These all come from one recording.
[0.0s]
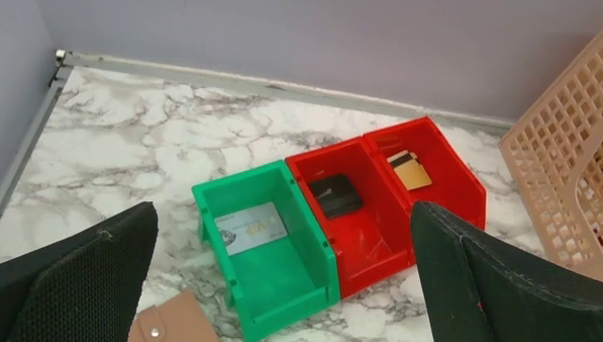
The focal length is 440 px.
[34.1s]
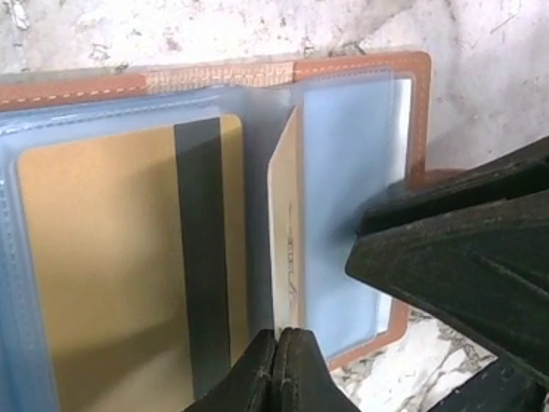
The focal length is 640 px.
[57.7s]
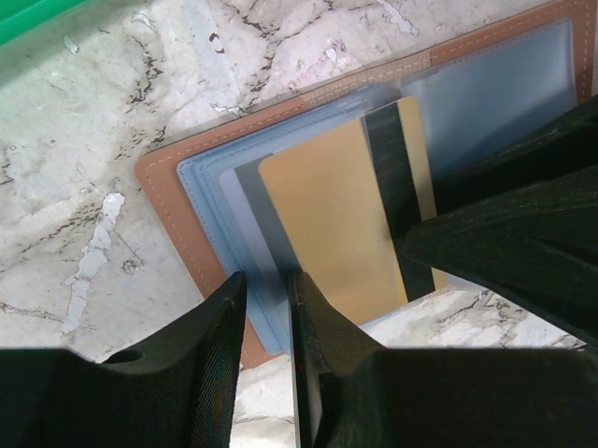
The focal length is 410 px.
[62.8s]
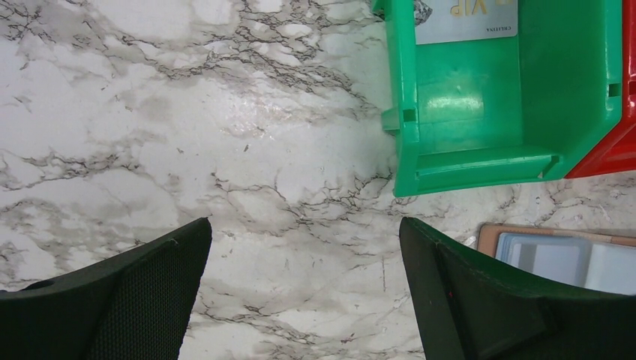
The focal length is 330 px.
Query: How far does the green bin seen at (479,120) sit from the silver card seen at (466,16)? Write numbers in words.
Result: eight centimetres
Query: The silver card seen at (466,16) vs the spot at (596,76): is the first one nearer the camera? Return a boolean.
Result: false
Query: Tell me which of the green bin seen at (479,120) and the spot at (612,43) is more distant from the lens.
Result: the green bin seen at (479,120)
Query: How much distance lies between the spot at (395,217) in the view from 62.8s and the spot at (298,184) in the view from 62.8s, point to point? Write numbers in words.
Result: eight centimetres
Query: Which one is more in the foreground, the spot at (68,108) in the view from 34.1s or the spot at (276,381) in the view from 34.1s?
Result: the spot at (276,381) in the view from 34.1s
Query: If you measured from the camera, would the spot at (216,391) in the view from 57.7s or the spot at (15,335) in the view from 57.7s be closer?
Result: the spot at (216,391) in the view from 57.7s
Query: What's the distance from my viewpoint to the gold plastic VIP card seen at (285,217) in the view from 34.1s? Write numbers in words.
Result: seventeen centimetres
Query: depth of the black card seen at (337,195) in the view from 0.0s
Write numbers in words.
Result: sixty-two centimetres
